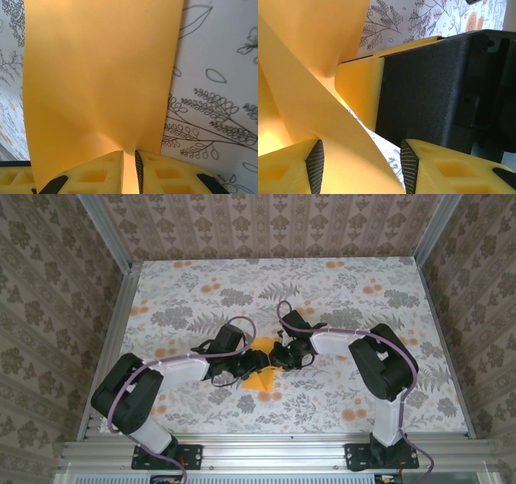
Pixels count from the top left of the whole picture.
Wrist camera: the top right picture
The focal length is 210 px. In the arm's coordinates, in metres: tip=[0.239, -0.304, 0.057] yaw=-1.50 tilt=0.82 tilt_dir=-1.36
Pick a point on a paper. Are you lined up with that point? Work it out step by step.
Paper: pixel (294, 8)
Where the gripper would land if lowered straight down: (356, 143)
Offset right in the picture: about -0.003 m
Offset up in the picture: about 0.060 m
Picture right, in the arm's axes = (cos(yaw), sin(yaw)) = (cos(-1.50), sin(-1.50)) = (0.071, -0.997)
Picture up, in the arm's axes = (-sin(yaw), cos(yaw)) = (0.997, 0.071)
Move = offset right * picture right + offset up * picture up = -0.003 * (0.071, -0.997) + 0.060 * (0.997, 0.071) = (0.060, 0.007) m
Goal = tip + move = (0.239, -0.304) + (0.060, 0.007) = (0.299, -0.297) m
Distance to move = sqrt(0.060^2 + 0.007^2) = 0.060 m
Lined up (within 0.02 m)? 0.060 >= 0.02, so no
